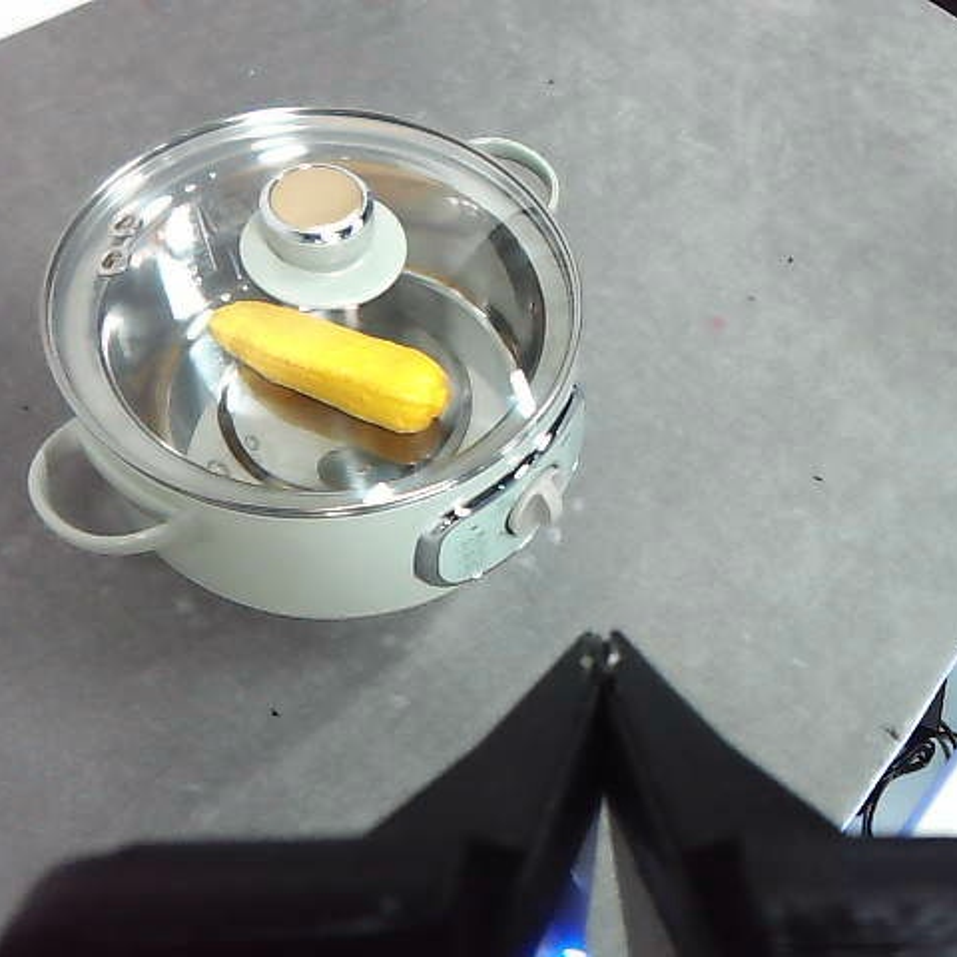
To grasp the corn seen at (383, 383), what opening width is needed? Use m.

~0.039 metres

